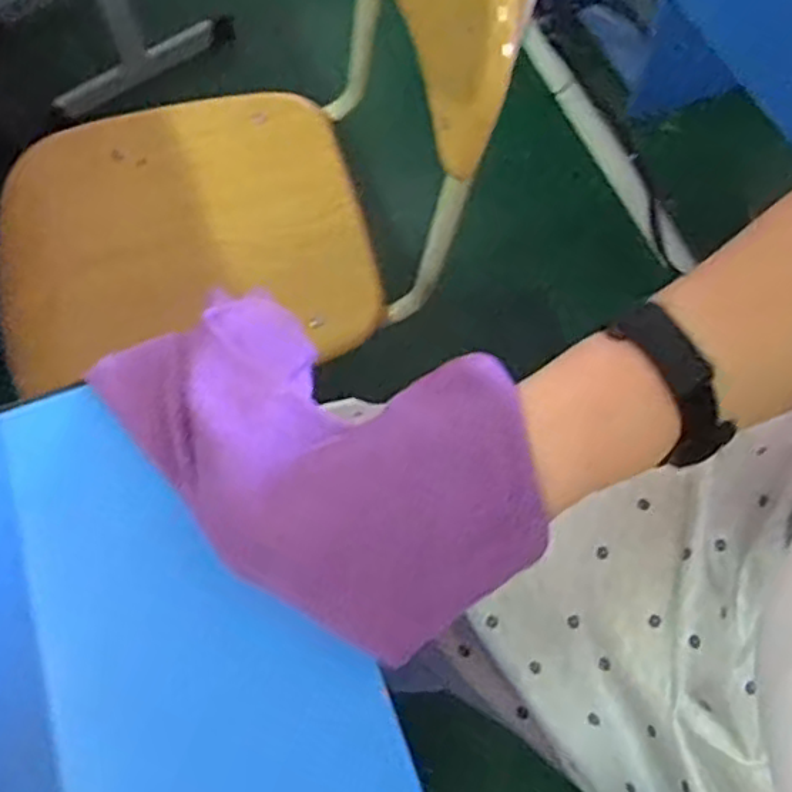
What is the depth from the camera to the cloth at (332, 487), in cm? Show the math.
Opposite edges: (220, 294), (463, 613)
Physical size parallel to the image plane: about 20.9 cm
Size in pixels = sqrt((463 - 220)^2 + (613 - 294)^2) = 401 px
Focal length: about 830 px
Depth = focal length * physical size / size in pixels = 830 * 20.9 / 401 = 43.3 cm
